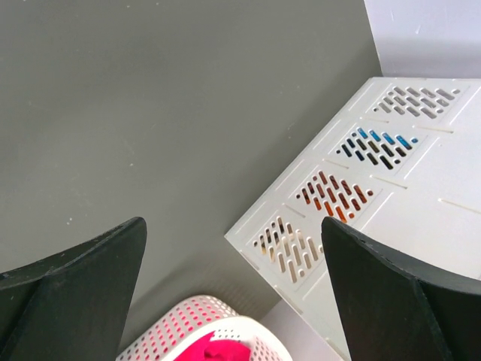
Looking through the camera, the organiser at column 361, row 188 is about 328 mm away.
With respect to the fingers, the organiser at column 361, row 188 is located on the right.
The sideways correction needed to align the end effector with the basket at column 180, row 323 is 70 mm to the left.
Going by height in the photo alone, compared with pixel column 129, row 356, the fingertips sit higher.
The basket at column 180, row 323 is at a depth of 361 mm.
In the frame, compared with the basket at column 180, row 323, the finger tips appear higher.
